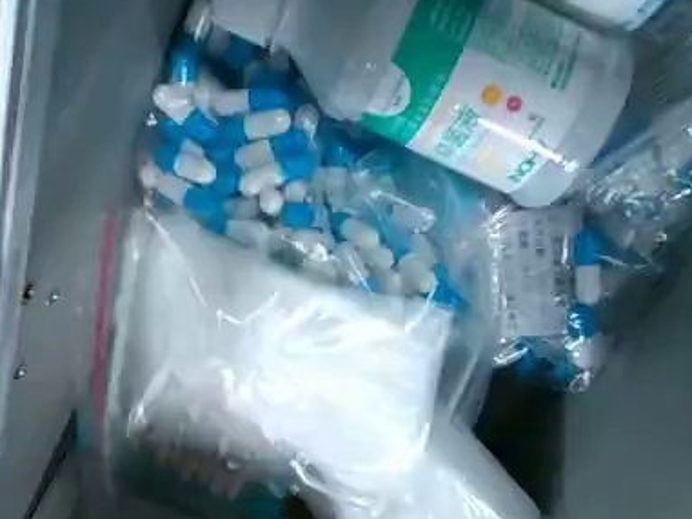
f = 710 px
How far is the spot at 253,514 from me, looking through this camera? Answer in a sentence.
Answer:
As far as I can tell, the spot at 253,514 is 269 millimeters from the camera.
In three-dimensional space, how far apart are the spot at 197,492 and the spot at 108,64? Answer in a sentence.
Answer:
The spot at 197,492 and the spot at 108,64 sit about 185 millimeters from each other.
What is the distance between the spot at 109,474 and the spot at 242,55, measured point to point? Answer in a sentence.
Answer:
Going straight from the spot at 109,474 to the spot at 242,55 covers 174 millimeters.
The spot at 108,64 and the spot at 197,492: which of them is farther from the lens? Answer in a sentence.
Answer:
Between the spot at 108,64 and the spot at 197,492, the object deeper in the scene is the spot at 197,492.
